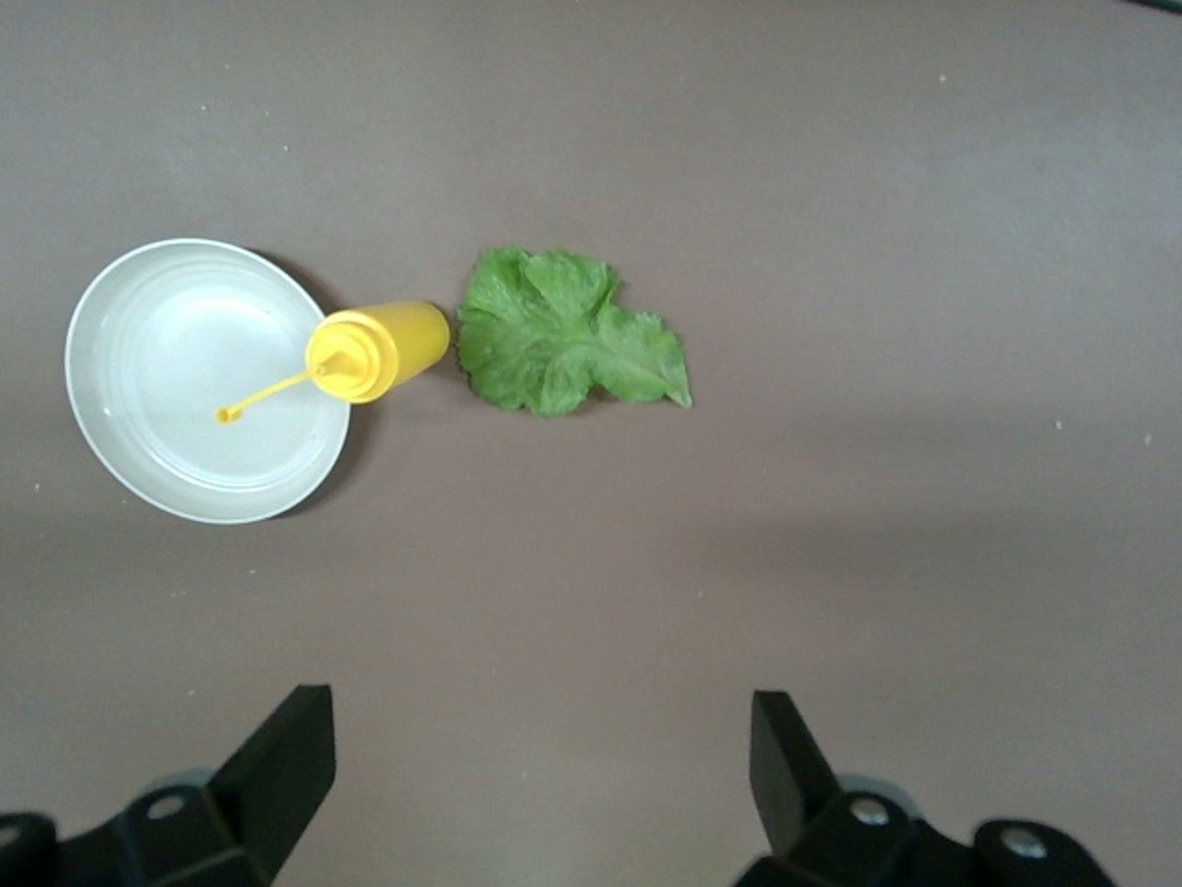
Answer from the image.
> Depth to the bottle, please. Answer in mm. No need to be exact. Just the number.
359
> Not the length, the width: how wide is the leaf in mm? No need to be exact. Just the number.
103
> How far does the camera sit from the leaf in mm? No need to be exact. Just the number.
490
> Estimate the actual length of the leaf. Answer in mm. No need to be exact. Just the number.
148
